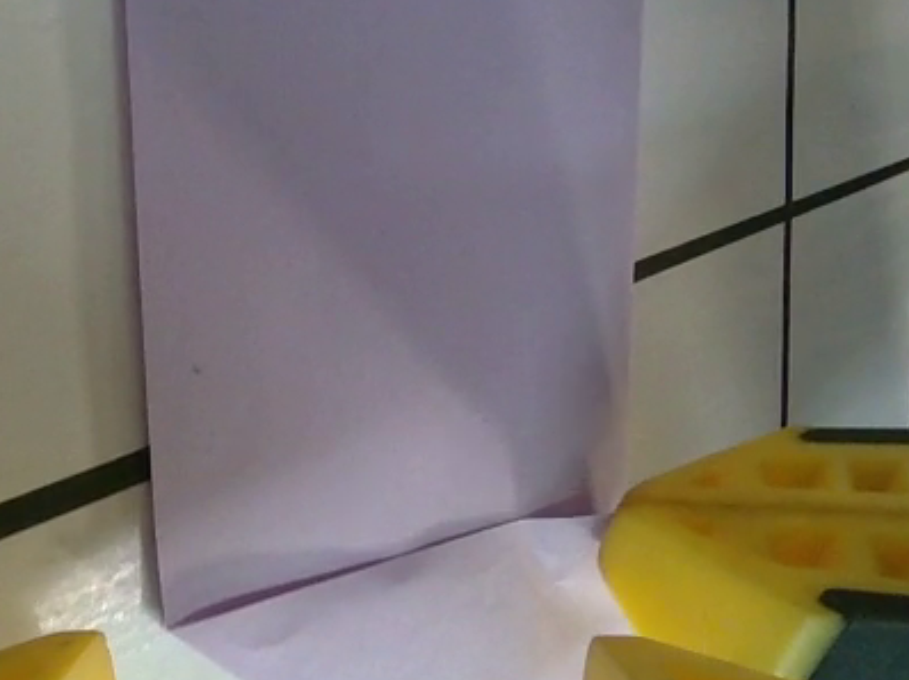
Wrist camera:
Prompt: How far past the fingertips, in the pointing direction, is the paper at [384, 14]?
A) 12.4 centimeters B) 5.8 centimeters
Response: B

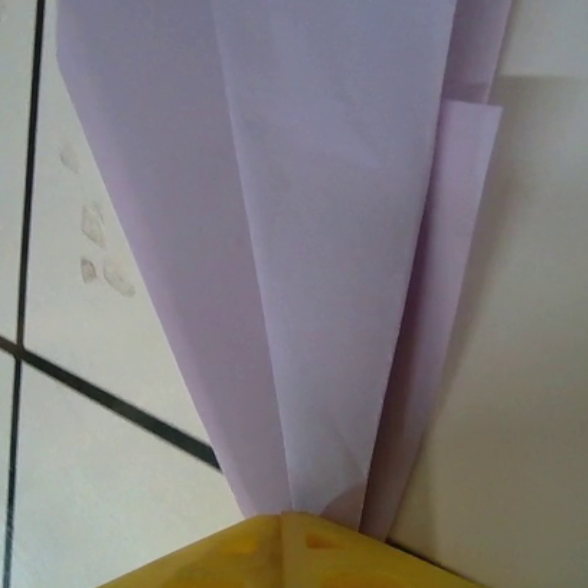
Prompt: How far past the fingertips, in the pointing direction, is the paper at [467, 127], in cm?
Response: 0.6 centimeters

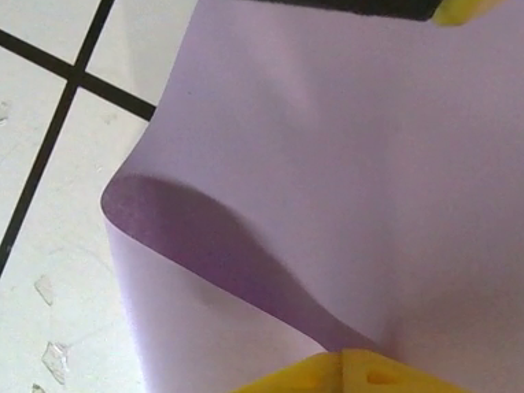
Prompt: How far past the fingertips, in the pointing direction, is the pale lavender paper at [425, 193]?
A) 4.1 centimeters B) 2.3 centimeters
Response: B

